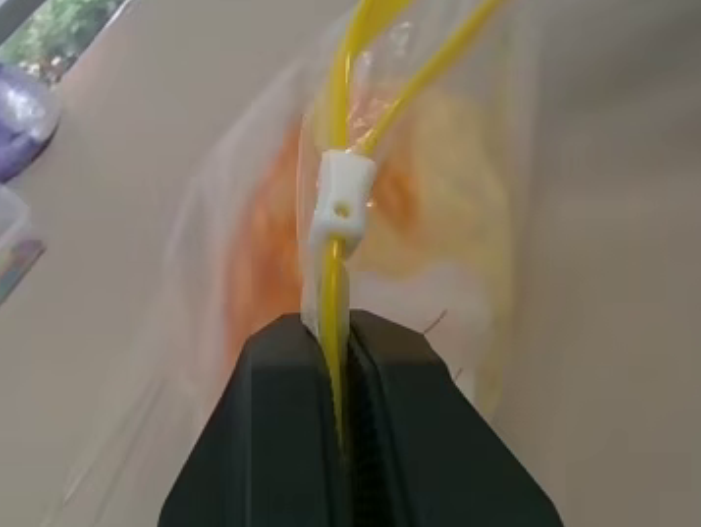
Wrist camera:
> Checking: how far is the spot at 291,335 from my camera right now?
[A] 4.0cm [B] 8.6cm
[B]
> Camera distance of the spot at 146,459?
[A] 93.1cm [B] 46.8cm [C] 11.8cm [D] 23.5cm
[D]
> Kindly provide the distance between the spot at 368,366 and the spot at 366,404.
0.5cm
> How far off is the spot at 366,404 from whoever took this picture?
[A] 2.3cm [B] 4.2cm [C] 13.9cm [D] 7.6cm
[D]
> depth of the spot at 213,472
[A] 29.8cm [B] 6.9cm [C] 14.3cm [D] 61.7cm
[B]
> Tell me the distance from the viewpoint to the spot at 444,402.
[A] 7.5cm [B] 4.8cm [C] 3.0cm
[A]
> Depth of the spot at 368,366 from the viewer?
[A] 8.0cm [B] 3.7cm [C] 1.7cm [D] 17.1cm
[A]
